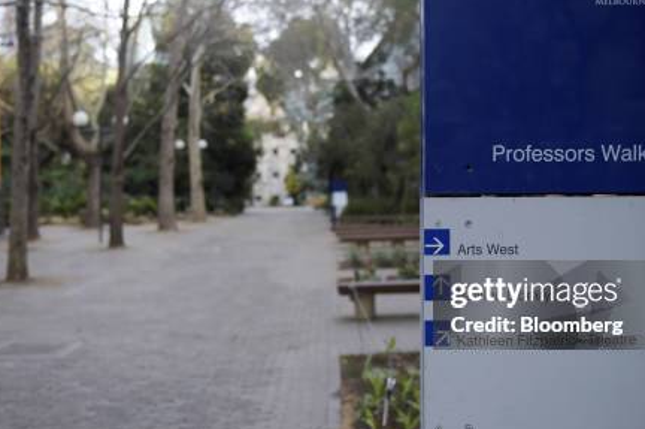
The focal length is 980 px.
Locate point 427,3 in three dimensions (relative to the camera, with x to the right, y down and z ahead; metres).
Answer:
(0.35, -0.70, 3.27)

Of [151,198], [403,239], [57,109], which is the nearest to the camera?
[403,239]

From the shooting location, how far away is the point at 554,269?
10.9 feet

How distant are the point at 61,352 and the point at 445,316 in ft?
26.2

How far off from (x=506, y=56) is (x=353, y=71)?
42188 mm

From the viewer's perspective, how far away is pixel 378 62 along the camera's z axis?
45.0m

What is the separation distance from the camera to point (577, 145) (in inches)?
131

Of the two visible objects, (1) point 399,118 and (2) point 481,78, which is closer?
(2) point 481,78

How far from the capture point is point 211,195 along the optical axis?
191 ft

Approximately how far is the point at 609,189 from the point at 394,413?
14.2 ft

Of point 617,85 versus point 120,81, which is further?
point 120,81

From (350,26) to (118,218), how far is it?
1748cm

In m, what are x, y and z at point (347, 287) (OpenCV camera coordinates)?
(0.32, 0.96, 12.88)

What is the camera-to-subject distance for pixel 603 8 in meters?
3.28

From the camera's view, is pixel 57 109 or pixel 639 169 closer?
pixel 639 169

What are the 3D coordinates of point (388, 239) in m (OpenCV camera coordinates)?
(1.60, 0.61, 23.60)

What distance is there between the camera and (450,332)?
131 inches

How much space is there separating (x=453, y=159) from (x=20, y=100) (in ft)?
53.1

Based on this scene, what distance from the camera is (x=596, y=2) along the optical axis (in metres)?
3.27

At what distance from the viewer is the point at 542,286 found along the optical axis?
3.32m

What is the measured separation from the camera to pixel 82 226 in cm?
4166

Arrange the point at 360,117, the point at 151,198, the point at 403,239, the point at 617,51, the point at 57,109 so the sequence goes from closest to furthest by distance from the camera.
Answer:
the point at 617,51 < the point at 403,239 < the point at 57,109 < the point at 360,117 < the point at 151,198

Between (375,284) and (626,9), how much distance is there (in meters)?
9.64
